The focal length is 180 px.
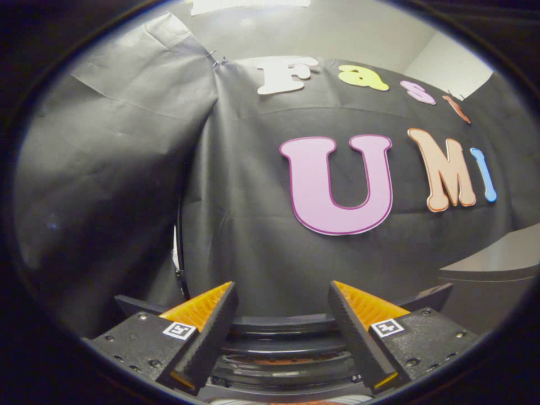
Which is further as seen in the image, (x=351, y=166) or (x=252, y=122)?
(x=252, y=122)

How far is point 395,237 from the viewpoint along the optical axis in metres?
0.371

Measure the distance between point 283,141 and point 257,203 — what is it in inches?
8.23

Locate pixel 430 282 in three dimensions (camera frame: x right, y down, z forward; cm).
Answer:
(44.1, 25.5, 31.8)

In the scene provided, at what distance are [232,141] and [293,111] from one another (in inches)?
8.48

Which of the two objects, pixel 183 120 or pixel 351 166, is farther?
pixel 351 166

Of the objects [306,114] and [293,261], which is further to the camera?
[306,114]

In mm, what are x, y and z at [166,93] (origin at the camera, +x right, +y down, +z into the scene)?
(-265, -308, 321)

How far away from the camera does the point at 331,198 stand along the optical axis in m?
0.421

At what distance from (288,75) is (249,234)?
2.231ft

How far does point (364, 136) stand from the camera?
1.441 feet

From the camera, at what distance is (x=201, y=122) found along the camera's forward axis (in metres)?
0.432

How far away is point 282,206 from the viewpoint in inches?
16.95

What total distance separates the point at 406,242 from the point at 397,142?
335mm

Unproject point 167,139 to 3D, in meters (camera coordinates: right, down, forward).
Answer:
(-0.222, -0.155, 0.328)

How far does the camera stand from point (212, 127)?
1.498 feet

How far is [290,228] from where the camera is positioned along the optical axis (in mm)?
415

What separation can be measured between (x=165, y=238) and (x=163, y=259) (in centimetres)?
5.1

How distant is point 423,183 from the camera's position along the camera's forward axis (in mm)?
384

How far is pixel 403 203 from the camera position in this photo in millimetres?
386

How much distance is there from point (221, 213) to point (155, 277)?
0.730 ft
